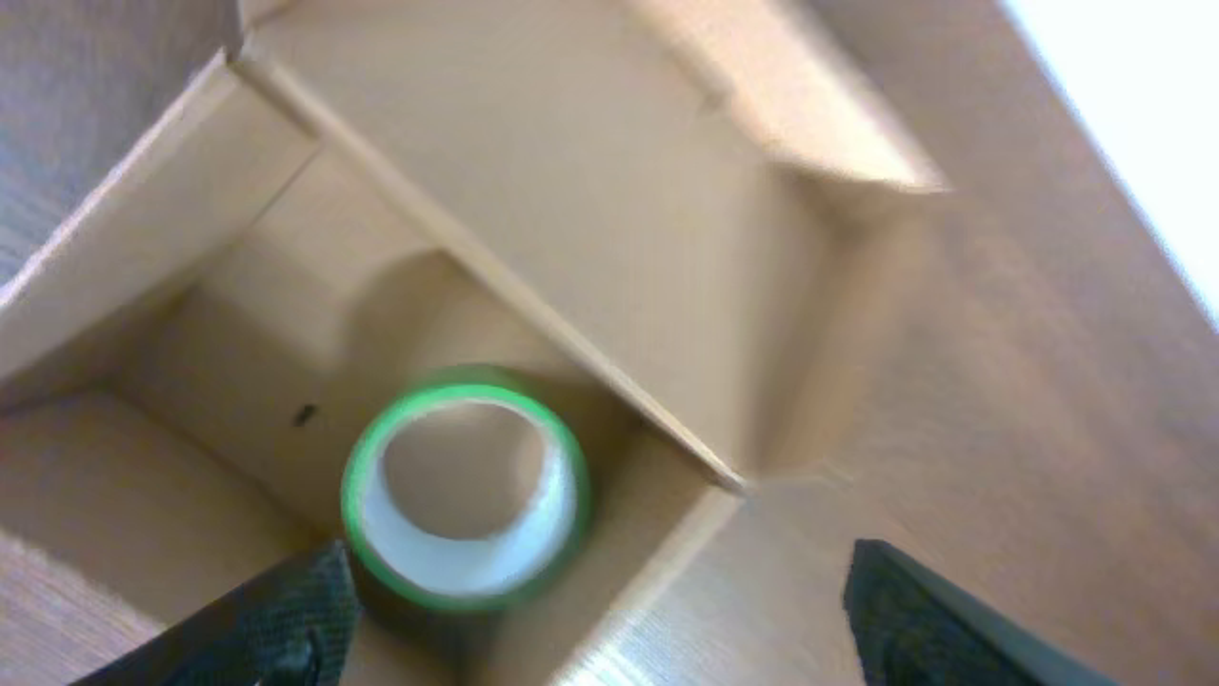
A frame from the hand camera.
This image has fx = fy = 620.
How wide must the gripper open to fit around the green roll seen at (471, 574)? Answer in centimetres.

Roughly 9.0 centimetres.

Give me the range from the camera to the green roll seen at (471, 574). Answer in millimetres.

Roughly 252 millimetres.

